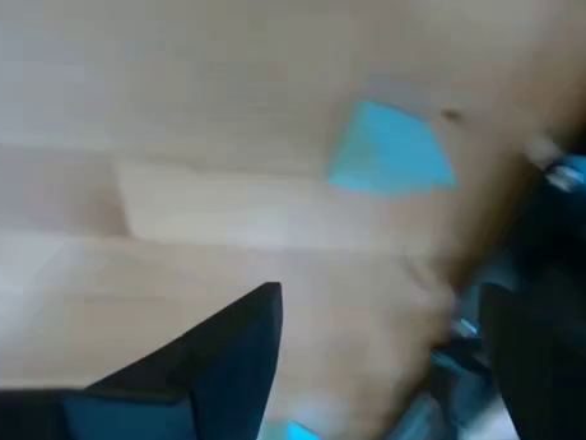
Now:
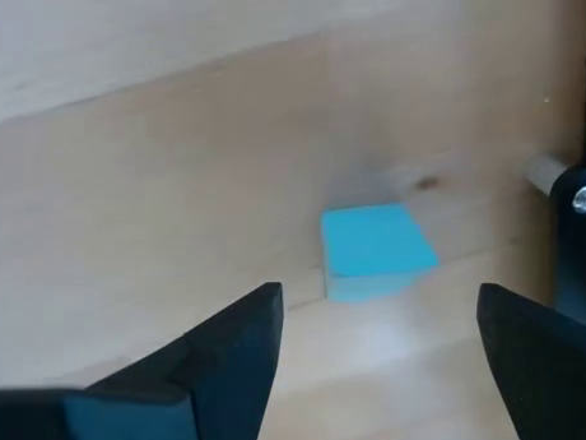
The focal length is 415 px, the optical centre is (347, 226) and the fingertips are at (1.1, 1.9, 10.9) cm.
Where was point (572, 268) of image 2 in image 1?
[525, 230]
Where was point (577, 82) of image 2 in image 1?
out of view
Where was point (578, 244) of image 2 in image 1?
[540, 215]
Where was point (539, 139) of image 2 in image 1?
[549, 117]
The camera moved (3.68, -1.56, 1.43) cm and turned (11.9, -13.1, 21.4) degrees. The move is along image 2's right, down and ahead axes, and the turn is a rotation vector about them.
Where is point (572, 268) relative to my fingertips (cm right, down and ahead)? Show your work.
In image 1: (525, 230)
Lens distortion: small
With the camera's turn undone = (525, 230) rotated by (-11.9, 13.1, -21.4) degrees = (656, 227)
Disparity in x = 656 - 572 = 84 px
Pixels from centre = 656 - 347 = 309 px
Depth = (focal length × move right - pixels from centre × move ahead) / disparity = (415 × 3.68 - 309 × 1.43) / 84 = (1527.2 - 441.87) / 84 = 1085.33 / 84 = 12.9 cm
Right of the camera = (x - centre x) × depth / focal length = (572 - 347) × 12.9 / 415 = 7.0 cm
Down from the camera = (y - centre y) × depth / focal length = (268 - 226) × 12.9 / 415 = 1.3 cm
From the fingertips = (right, down, depth) - fingertips = (7.0, 1.3, 12.9) - (1.1, 1.9, 10.9) = (5.9, -0.6, 2.0) cm
Between the fingers? no
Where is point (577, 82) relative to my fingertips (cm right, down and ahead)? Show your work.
In image 1: out of view, so can't triangulate
Depth ≈ 13.4 cm
Right of the camera = (x - centre x) × depth / focal length = (577 - 347) × 13.4 / 415 = 7.4 cm
Down from the camera = (y - centre y) × depth / focal length = (82 - 226) × 13.4 / 415 = -4.6 cm
From the fingertips = (right, down, depth) - fingertips = (7.4, -4.6, 13.4) - (1.1, 1.9, 10.9) = (6.3, -6.5, 2.5) cm
Between the fingers? no
